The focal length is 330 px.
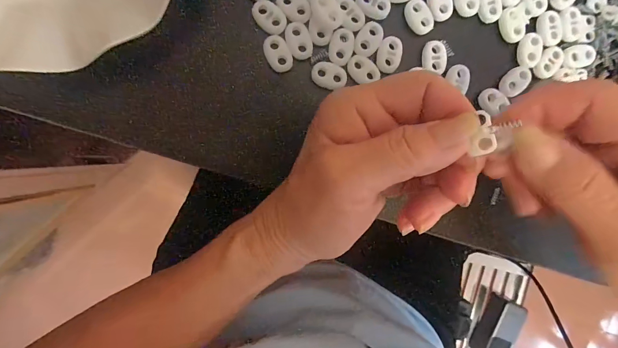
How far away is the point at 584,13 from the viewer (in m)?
0.23

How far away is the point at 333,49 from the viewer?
205 mm

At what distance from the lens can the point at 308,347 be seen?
0.23 metres

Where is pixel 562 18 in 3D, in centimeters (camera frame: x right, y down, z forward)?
(16.9, -10.4, 21.8)

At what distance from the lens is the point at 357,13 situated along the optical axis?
8.03 inches

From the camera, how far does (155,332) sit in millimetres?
185

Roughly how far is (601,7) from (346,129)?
0.732 ft

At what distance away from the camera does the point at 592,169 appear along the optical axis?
0.13m

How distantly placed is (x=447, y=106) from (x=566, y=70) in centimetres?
14.4

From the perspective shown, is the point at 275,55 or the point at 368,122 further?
the point at 275,55

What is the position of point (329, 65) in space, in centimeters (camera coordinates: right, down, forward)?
(1.3, -6.9, 20.5)

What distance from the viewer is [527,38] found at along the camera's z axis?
217mm

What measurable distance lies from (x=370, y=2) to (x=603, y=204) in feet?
0.53

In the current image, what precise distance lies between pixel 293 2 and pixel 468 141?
0.445 ft

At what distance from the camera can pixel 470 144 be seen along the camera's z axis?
0.14m

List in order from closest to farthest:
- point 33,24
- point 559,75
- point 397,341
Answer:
point 33,24
point 559,75
point 397,341

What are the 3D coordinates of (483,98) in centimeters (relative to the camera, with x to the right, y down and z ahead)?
(11.6, -5.0, 21.6)

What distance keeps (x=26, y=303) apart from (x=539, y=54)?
132.7cm

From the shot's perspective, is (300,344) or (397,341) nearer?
(300,344)

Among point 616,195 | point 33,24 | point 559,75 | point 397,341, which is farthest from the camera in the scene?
point 397,341

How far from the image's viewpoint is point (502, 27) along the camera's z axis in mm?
217

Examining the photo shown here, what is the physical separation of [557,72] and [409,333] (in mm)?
246

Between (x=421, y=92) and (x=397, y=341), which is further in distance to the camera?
(x=397, y=341)
